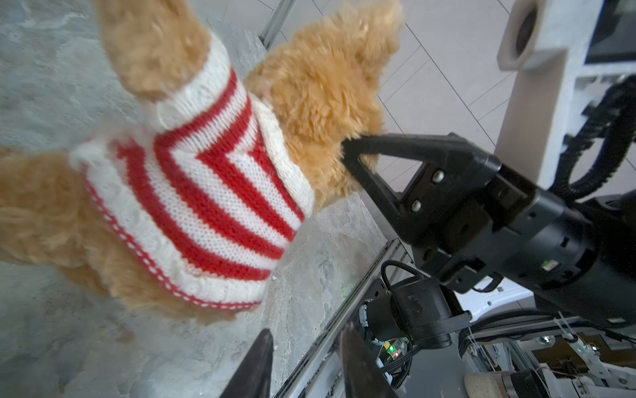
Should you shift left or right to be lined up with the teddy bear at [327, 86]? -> Right
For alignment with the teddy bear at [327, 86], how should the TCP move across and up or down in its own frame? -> Right by 0.013 m, up by 0.090 m
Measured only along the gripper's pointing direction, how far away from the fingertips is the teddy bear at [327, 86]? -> 0.080 m
